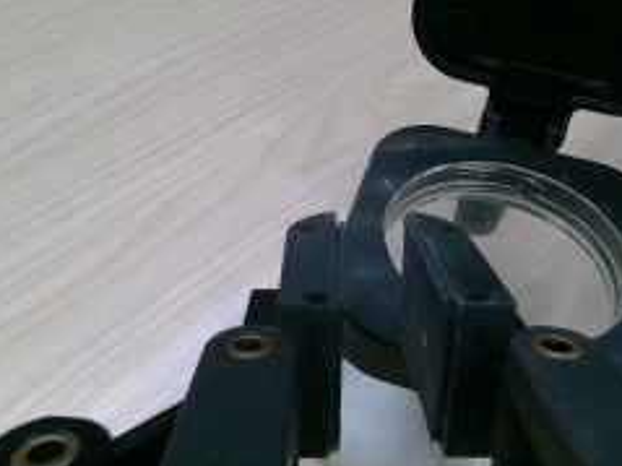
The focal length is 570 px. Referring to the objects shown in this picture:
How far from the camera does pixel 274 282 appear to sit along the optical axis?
0.221m

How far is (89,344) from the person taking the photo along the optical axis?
20.0 centimetres

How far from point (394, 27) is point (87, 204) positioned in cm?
22.4

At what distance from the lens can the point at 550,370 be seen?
0.068 meters

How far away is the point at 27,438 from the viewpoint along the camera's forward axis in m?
0.060

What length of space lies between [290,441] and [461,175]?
11.2 cm

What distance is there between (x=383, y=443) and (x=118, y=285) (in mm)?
116

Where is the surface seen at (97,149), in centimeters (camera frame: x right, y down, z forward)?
(-10.0, -3.9, 27.2)

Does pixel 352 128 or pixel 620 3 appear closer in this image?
pixel 620 3

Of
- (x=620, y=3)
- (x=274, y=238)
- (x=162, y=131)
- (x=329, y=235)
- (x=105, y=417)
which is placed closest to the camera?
(x=329, y=235)

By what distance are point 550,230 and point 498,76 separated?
0.120 metres

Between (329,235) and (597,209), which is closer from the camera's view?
(329,235)

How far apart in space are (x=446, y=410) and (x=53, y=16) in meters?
0.363

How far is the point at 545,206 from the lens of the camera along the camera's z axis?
15.2cm

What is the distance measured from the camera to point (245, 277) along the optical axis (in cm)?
22.3

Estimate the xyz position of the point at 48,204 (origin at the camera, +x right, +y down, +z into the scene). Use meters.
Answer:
(-0.112, -0.012, 0.246)

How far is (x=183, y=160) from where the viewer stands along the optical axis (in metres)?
0.270

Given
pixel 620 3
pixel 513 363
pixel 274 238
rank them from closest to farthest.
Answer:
1. pixel 513 363
2. pixel 620 3
3. pixel 274 238

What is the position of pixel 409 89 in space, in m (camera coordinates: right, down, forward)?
(0.055, -0.079, 0.317)

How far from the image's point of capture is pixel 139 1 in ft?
1.229

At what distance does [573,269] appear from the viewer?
9.12 inches

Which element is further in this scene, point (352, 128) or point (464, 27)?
point (352, 128)

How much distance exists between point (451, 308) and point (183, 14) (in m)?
0.338
